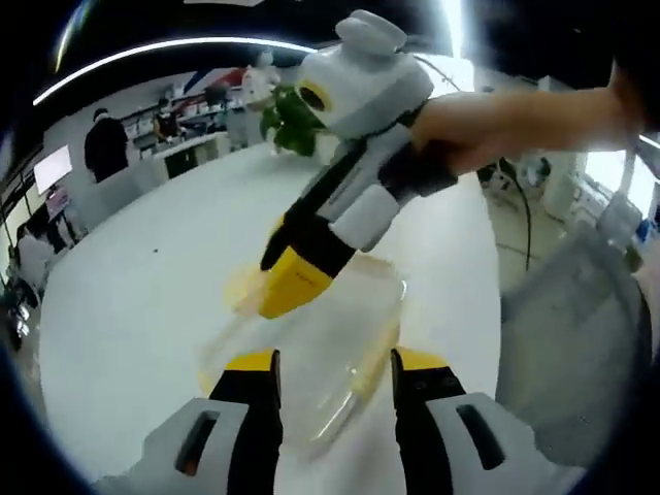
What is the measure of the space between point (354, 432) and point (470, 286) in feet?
0.789

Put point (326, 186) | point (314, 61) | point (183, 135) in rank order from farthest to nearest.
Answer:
point (183, 135) > point (326, 186) > point (314, 61)

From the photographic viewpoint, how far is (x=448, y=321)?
0.736 feet

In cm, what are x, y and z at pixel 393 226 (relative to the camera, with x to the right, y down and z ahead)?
(10.4, -4.0, 38.8)

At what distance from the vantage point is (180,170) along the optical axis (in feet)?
8.160

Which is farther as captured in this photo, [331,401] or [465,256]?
[465,256]

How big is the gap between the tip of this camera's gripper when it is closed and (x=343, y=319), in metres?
0.117

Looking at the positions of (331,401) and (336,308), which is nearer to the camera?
(331,401)

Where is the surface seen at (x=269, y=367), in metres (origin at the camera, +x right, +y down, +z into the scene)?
(-0.029, 0.053, 0.083)

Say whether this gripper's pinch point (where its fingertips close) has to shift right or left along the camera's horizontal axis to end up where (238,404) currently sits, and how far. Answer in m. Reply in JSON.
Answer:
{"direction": "left", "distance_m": 0.031}

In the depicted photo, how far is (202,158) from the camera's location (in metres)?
2.474

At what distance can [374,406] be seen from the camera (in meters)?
0.156

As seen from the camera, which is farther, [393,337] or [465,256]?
[465,256]

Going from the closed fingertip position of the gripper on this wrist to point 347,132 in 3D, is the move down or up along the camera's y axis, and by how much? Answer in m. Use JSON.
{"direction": "up", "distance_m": 0.126}

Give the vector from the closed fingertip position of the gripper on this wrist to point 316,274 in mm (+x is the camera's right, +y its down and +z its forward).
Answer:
(-8, -37, -10)

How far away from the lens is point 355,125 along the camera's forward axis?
4.52 inches

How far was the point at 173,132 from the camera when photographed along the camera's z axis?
2.324 meters

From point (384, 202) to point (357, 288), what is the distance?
185mm

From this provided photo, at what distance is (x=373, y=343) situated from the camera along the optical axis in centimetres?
21.1

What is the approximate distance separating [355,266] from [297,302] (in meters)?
0.191

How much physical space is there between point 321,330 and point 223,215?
1.185 feet

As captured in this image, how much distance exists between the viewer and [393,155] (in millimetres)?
103

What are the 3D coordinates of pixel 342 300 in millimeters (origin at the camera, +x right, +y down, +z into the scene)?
(8, 63, 259)

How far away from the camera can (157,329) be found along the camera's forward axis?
0.672 ft

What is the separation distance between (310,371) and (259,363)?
0.402ft

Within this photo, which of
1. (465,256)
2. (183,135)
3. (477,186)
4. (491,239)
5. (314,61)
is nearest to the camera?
(314,61)

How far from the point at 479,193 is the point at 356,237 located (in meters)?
0.629
